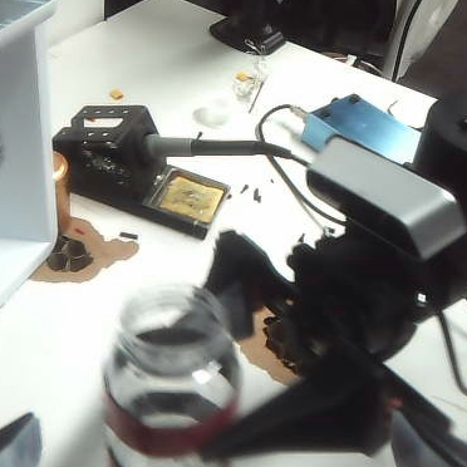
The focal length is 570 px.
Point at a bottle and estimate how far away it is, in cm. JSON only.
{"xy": [172, 373], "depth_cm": 23.3}
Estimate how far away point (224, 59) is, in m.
0.746
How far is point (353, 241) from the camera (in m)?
0.285
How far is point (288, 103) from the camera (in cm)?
69.5
